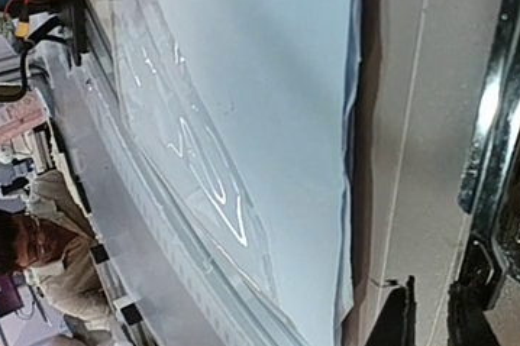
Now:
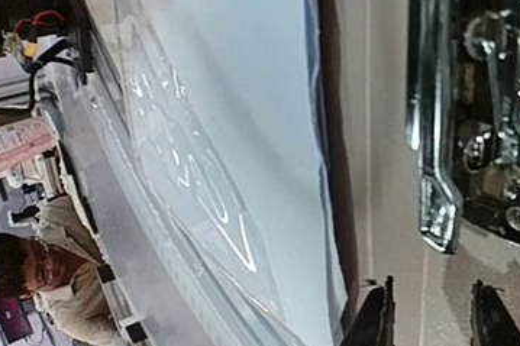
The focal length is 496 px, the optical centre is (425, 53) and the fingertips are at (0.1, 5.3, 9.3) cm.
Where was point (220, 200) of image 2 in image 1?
[218, 180]
